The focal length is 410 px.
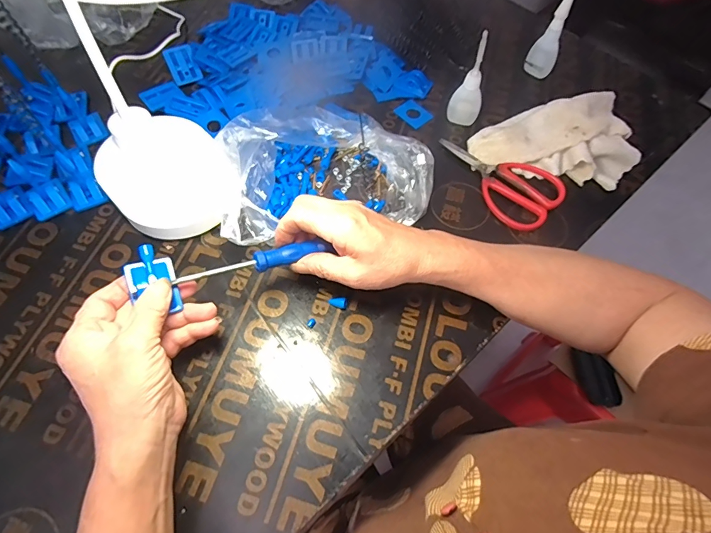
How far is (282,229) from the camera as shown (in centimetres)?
34.1

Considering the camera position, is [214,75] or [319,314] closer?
[319,314]

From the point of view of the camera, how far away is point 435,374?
1.161ft

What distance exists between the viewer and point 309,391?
0.34 metres

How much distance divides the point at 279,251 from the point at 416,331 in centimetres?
14.3

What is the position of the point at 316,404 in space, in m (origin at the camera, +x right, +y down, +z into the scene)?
(-0.032, 0.115, 0.338)

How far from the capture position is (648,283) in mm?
345

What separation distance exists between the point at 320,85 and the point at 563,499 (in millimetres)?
483

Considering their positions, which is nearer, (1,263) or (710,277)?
(1,263)

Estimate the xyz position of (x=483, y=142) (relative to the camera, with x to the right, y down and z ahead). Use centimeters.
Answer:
(14.6, -14.1, 46.5)

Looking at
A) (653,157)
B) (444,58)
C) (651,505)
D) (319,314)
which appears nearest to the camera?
(651,505)

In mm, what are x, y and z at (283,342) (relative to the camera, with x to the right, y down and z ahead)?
(-64, 67, 362)

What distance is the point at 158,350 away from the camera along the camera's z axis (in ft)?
0.90

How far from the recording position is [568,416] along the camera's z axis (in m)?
0.71

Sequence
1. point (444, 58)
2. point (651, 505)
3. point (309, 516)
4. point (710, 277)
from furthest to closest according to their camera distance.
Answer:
1. point (710, 277)
2. point (444, 58)
3. point (309, 516)
4. point (651, 505)

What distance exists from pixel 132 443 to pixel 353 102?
0.44 metres

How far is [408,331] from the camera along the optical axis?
371 millimetres

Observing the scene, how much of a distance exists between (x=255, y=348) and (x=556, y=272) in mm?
269

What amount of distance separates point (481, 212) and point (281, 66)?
1.033 ft

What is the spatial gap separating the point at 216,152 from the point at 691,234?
1.68 meters

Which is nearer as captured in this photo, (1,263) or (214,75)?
(1,263)

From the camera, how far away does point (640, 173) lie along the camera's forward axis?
0.47m

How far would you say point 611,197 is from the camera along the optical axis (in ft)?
1.48
